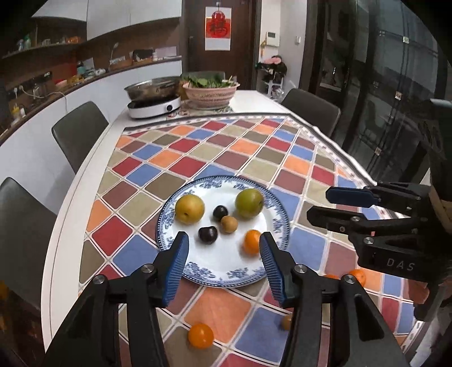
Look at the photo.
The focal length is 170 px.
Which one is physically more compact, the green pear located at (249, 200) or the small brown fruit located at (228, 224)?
The small brown fruit.
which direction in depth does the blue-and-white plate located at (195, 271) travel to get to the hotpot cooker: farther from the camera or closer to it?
Farther.
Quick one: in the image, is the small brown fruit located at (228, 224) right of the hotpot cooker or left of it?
Right.
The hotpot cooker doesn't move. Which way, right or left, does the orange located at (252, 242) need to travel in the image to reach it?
Left.
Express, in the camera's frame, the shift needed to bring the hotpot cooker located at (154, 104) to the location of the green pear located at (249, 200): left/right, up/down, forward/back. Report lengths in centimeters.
Right 32.5cm, then down 36.9cm, then back 32.9cm.
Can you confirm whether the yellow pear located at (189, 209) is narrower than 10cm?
Yes.
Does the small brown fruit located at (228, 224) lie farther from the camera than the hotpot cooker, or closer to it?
Closer.
